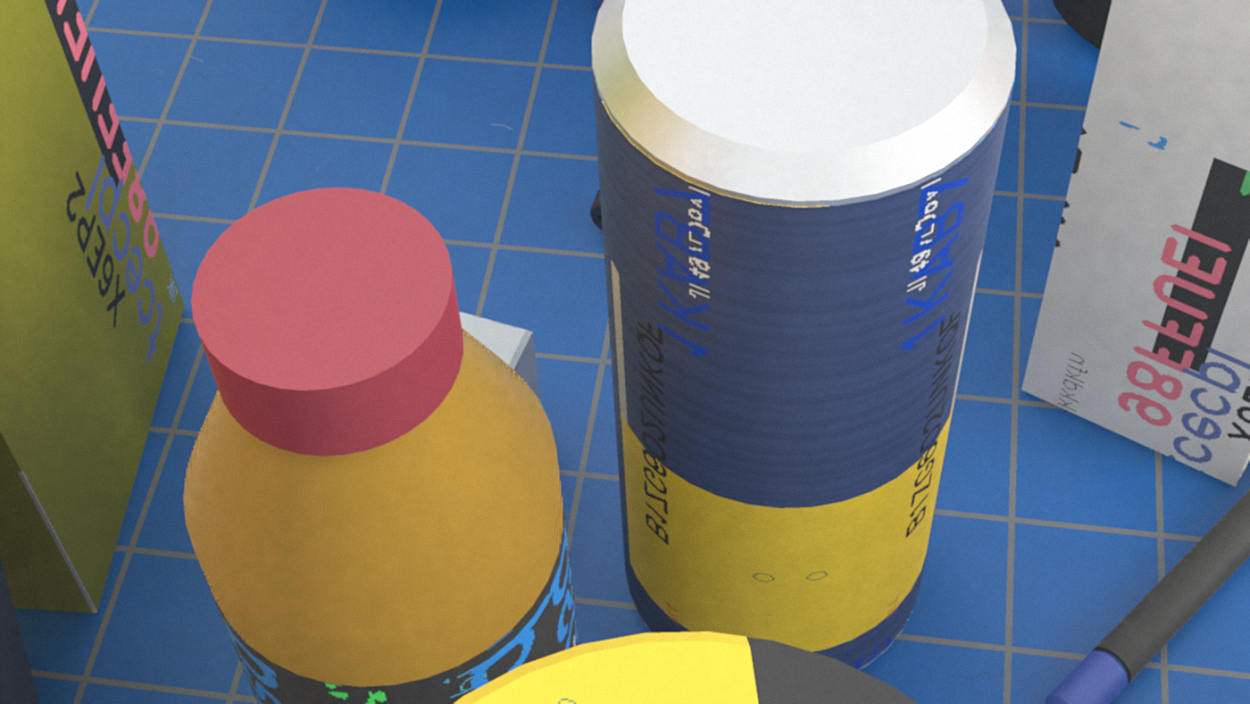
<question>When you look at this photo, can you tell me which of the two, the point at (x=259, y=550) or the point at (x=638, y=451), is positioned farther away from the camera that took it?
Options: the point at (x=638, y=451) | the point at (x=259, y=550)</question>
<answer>the point at (x=638, y=451)</answer>
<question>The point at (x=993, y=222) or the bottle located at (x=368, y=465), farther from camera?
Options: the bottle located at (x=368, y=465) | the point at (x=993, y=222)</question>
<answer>the point at (x=993, y=222)</answer>
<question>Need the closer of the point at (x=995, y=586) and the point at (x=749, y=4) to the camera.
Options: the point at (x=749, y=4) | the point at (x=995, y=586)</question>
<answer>the point at (x=749, y=4)</answer>
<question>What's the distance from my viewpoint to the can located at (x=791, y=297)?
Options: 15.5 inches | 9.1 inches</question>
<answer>9.1 inches</answer>
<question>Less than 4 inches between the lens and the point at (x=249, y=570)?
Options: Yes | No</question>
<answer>No</answer>
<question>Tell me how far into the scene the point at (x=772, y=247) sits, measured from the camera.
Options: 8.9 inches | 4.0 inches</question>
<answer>8.9 inches</answer>
